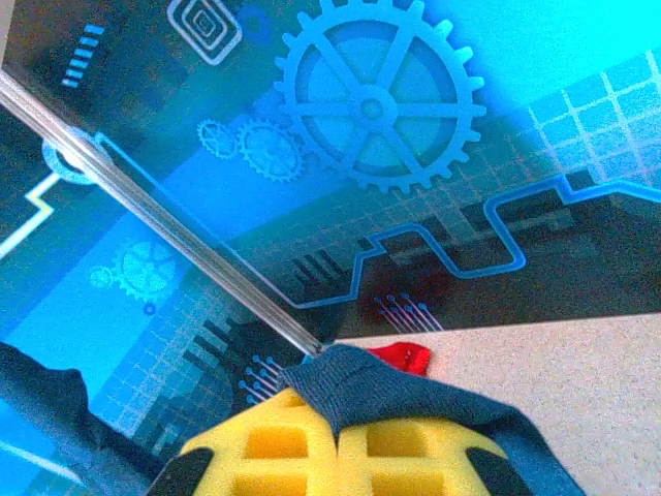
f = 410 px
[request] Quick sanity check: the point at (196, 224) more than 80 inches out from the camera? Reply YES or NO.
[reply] NO
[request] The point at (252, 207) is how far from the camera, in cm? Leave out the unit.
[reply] 80.4
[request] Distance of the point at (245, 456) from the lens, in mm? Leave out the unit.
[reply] 63
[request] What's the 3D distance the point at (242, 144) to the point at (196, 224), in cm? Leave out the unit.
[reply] 32.3
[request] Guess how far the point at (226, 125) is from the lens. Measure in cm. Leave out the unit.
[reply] 66.2
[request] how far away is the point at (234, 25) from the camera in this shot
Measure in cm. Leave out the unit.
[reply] 52.1
